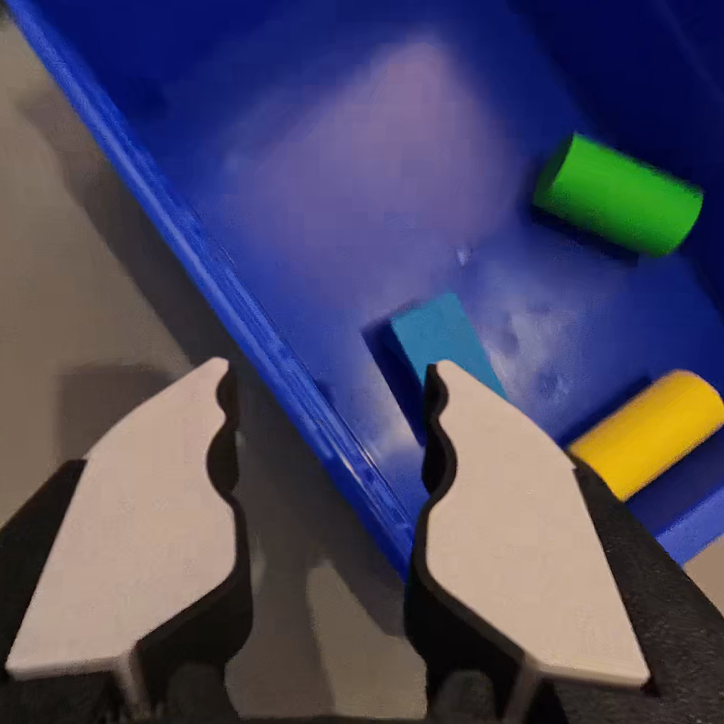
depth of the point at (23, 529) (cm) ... 7.4
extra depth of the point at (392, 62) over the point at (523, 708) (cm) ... 19.4
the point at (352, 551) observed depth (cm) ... 23.6
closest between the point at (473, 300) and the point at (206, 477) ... point at (206, 477)
